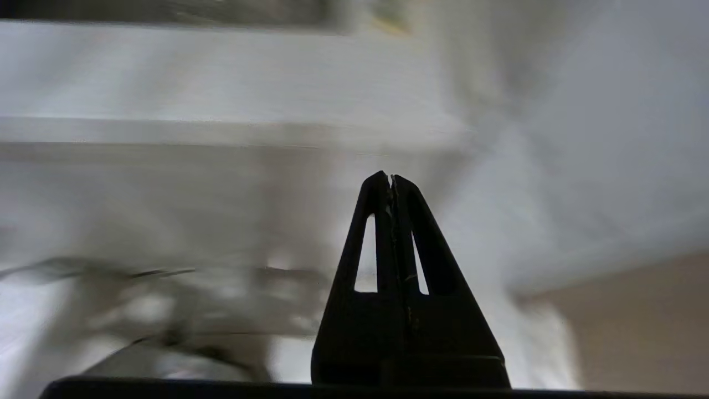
From the camera's point of view, is point [434, 160] more than 70 cm away? -> Nope
Work out how far point [240, 45] is from the camera's viewpoint. -> Approx. 31.9 cm
Quick one: depth of point [467, 155]? -> Approx. 33.5 cm
I'm checking: point [62, 160] further than 20 cm from the camera? -> Yep
Need depth of point [375, 16] from the camera. -> Approx. 33.8 cm
Quick one: depth of point [452, 128]? -> Approx. 30.0 cm
